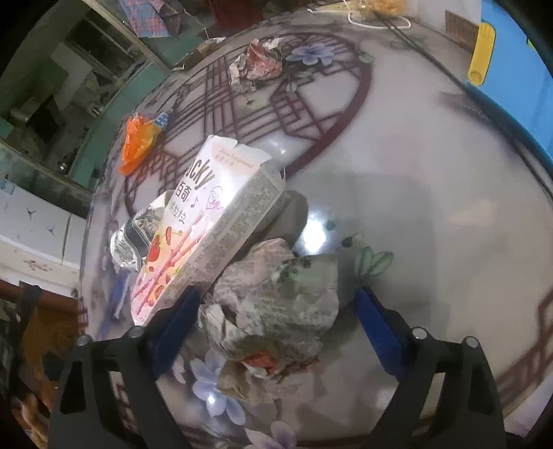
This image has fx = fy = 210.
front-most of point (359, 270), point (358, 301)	point (358, 301)
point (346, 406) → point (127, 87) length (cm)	299.6
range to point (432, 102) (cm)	13.0
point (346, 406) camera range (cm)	9.5
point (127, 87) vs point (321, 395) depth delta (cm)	148.5
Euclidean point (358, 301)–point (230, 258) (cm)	7.4
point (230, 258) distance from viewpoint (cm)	11.8
